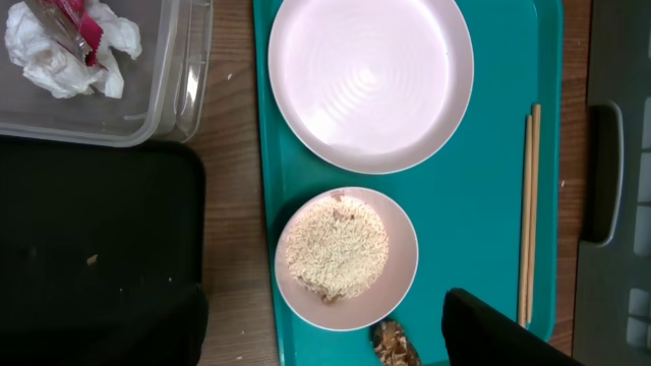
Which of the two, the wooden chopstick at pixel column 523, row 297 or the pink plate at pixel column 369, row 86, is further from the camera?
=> wooden chopstick
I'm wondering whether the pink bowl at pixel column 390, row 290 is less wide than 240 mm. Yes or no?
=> Yes.
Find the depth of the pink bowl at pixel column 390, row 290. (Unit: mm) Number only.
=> 291
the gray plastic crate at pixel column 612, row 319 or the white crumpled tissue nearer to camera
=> white crumpled tissue
